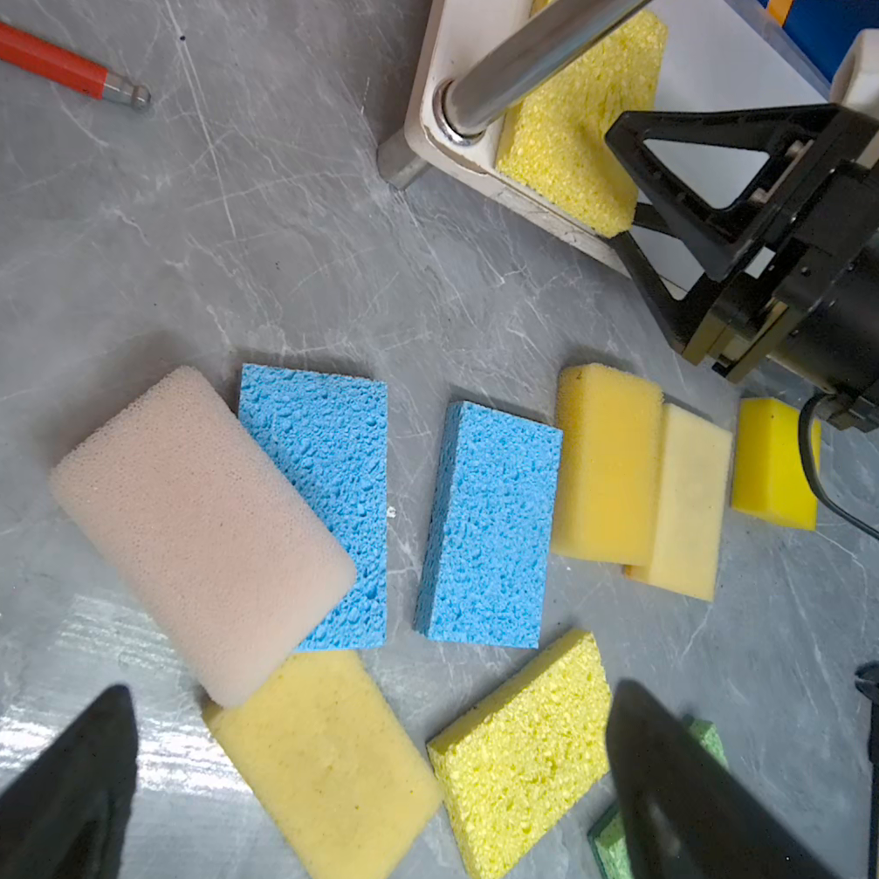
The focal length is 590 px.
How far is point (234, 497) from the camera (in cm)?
23.6
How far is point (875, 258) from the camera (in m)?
0.22
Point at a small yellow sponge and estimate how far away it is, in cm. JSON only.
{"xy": [520, 754], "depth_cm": 32.6}
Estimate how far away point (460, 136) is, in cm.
27.4
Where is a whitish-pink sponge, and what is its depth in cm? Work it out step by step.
Location: (171, 489)
Opposite edges: (112, 419), (295, 646)
Apparent size = √((295 − 112)² + (646 − 419)²) = 292 px
Physical size ≈ 11.0 cm
Distance = focal length × physical size / apparent size = 590 × 11.0 / 292 = 22.2 cm
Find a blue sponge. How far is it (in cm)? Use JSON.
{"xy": [497, 470], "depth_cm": 33.4}
